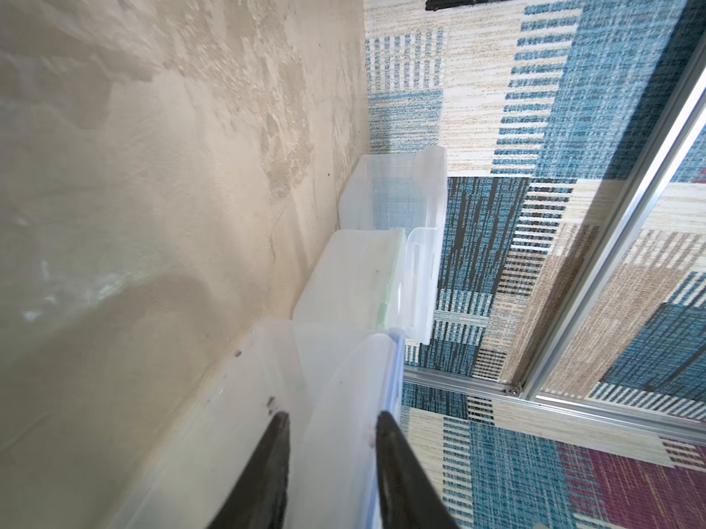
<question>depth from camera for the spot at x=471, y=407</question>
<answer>About 0.797 m.</answer>
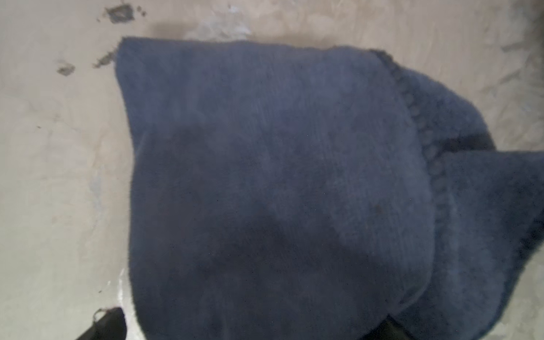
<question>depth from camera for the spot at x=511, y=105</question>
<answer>About 0.151 m.</answer>
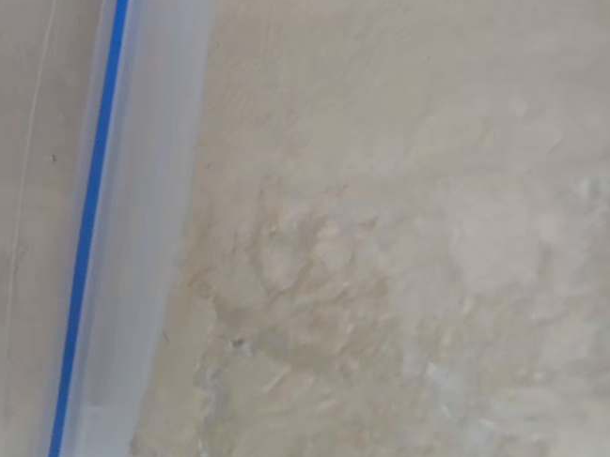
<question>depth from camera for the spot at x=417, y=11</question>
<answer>About 0.148 m.</answer>
